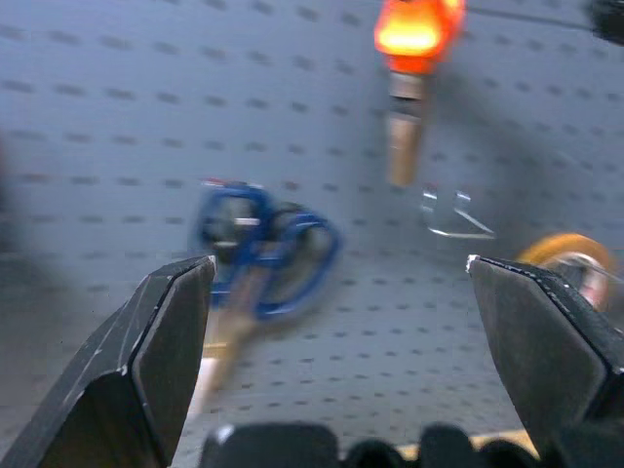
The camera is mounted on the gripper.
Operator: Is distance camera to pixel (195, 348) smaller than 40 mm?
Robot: Nope.
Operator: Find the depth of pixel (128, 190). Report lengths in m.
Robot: Somewhere near 0.228 m.
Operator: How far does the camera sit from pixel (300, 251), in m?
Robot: The depth is 0.265 m.
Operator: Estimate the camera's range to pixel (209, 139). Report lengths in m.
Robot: 0.223 m or so.
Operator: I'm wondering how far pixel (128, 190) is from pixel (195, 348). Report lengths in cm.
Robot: Somewhere around 17.0 cm.
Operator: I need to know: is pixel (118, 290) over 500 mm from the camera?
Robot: Nope.
